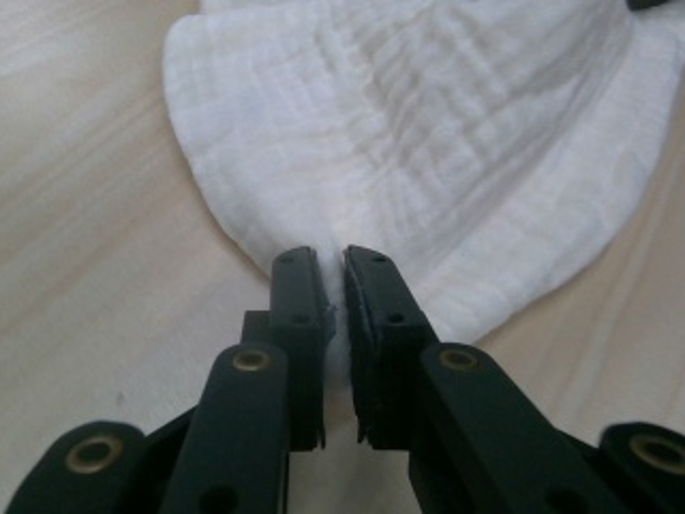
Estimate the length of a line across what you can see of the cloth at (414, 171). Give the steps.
Physical size ≈ 13.5 cm
Endpoints: (193, 171), (649, 171)
Apparent size = 649 − 193 = 456 px
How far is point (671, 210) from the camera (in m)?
0.143
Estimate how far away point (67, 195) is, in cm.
12.6
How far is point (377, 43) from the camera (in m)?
0.151
